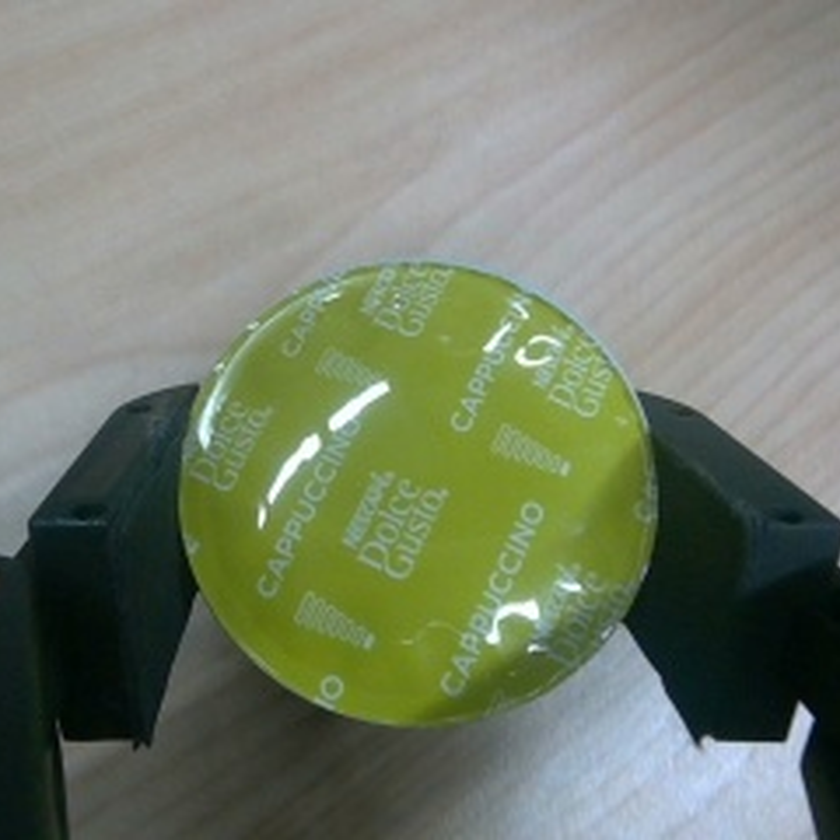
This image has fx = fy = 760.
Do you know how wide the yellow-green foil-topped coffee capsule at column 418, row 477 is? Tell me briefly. Around 4.7 cm, I'd say.
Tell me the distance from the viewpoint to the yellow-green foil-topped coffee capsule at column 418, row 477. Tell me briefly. Estimated at 7.4 cm.
